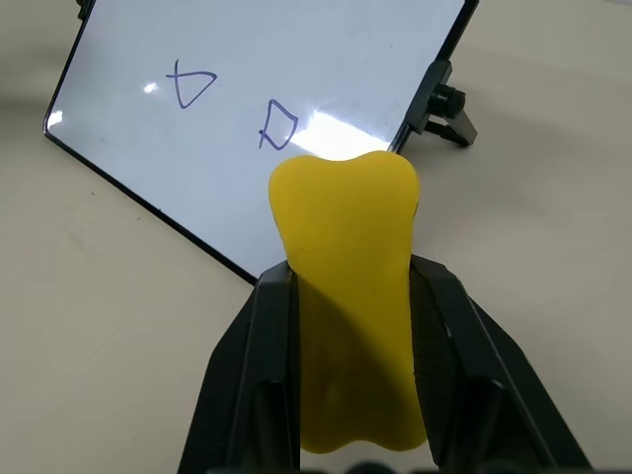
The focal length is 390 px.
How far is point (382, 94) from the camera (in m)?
0.20
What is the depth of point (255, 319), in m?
0.07
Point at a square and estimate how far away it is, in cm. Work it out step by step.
Pixel: (277, 125)
Opposite edges: (272, 147), (285, 108)
Apparent size = √((285 - 272)² + (147 - 108)²) = 41 px
True size ≈ 2.3 cm
Depth = focal length × true size / apparent size = 390 × 2.3 / 41 = 21.9 cm
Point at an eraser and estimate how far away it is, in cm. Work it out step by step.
Pixel: (346, 296)
Opposite edges: (343, 160), (351, 442)
Apparent size = √((351 - 343)² + (442 - 160)²) = 282 px
True size ≈ 6.6 cm
Depth = focal length × true size / apparent size = 390 × 6.6 / 282 = 9.1 cm
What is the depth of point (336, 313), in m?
0.09
